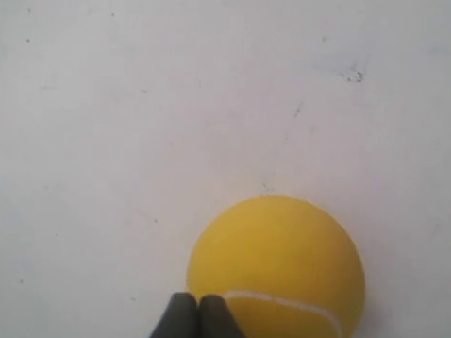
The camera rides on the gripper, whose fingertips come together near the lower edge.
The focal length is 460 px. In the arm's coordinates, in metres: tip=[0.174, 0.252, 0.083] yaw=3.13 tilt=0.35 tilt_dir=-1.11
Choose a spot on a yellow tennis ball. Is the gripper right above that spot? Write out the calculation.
Yellow tennis ball: at (276, 280)
Spot straight below the gripper: (221, 277)
Error right in the image: about 0.021 m
Error up in the image: about 0.011 m
Image right, in the arm's axes = (cos(yaw), sin(yaw)) = (cos(3.13), sin(3.13)) = (-1.000, 0.012)
Image up, in the arm's axes = (-sin(yaw), cos(yaw)) = (-0.012, -1.000)
Move = error right * image right + error up * image up = 0.021 * (-1.000, 0.012) + 0.011 * (-0.012, -1.000) = (-0.021, -0.011) m
Goal = tip + move = (0.174, 0.252) + (-0.021, -0.011) = (0.153, 0.241) m
Length of the move = sqrt((-0.021)^2 + (-0.011)^2) = 0.024 m
Lined up (within 0.02 m)? 0.024 >= 0.02, so no
